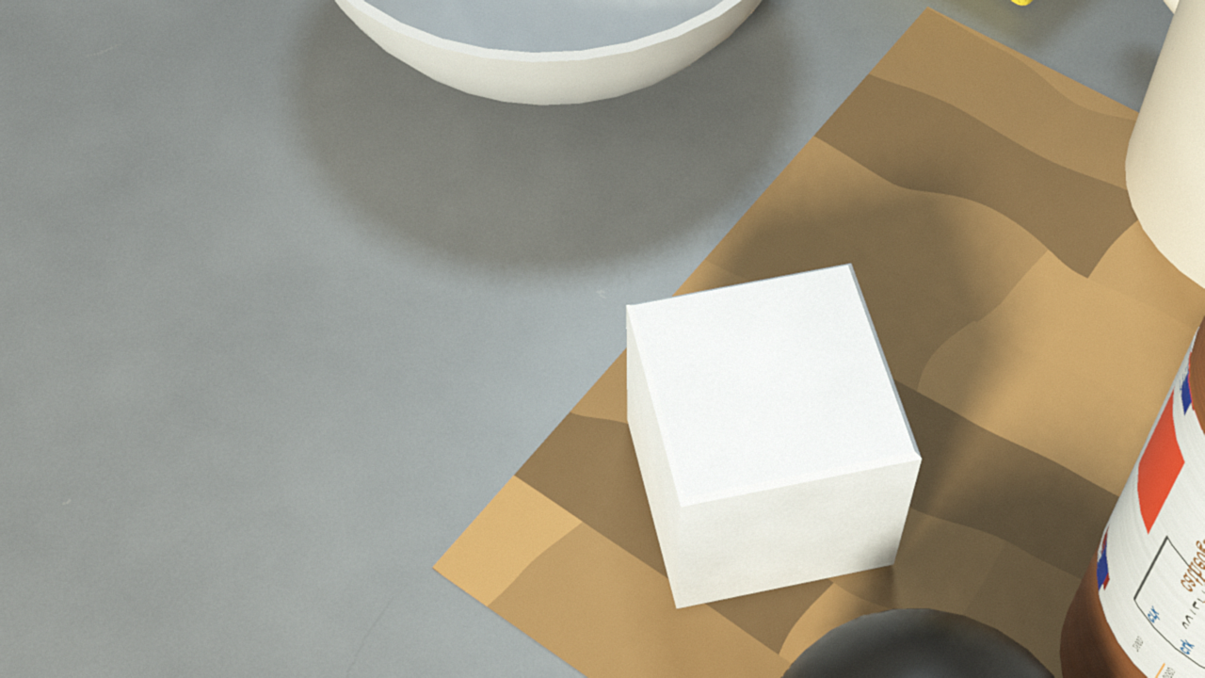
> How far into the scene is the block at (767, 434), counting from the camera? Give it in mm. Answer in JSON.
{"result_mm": 382}
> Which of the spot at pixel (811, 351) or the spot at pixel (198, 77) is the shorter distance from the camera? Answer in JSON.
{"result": "spot at pixel (811, 351)"}
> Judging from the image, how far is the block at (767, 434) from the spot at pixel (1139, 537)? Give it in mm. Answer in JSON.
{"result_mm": 79}
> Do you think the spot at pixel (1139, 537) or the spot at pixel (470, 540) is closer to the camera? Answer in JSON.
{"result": "spot at pixel (1139, 537)"}
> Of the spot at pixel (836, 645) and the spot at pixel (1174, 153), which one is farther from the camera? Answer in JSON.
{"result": "spot at pixel (1174, 153)"}
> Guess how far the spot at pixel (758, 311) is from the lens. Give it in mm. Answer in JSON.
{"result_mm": 400}
